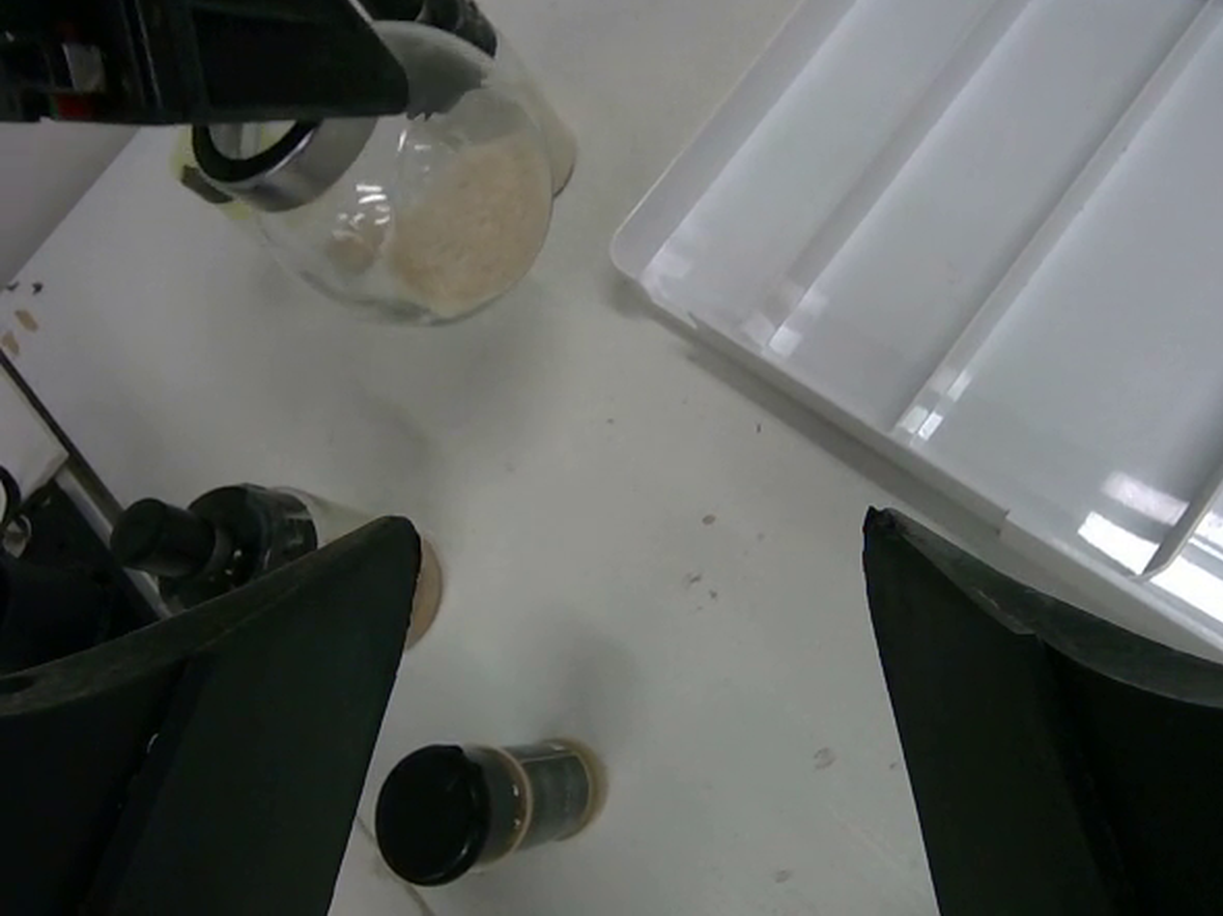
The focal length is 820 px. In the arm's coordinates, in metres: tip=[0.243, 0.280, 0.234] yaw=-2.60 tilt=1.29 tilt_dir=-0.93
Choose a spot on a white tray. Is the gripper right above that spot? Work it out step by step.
White tray: pixel (1002, 210)
Where the gripper would land: (815, 662)
Gap right in the image ≈ 0.100 m
Gap up in the image ≈ 0.190 m
Image right, in the arm's axes = (cos(yaw), sin(yaw)) = (cos(-2.60), sin(-2.60)) = (-0.857, -0.516)
Image up, in the arm's axes = (-sin(yaw), cos(yaw)) = (0.516, -0.857)
Move = gap right × image right + gap up × image up = 0.100 × (-0.857, -0.516) + 0.190 × (0.516, -0.857) = (0.012, -0.214) m
Goal = tip + move = (0.243, 0.280) + (0.012, -0.214) = (0.255, 0.066) m
Length of the move = √(0.012² + (-0.214)²) = 0.214 m
Lined up (within 0.02 m)? 0.214 ≥ 0.02, so no
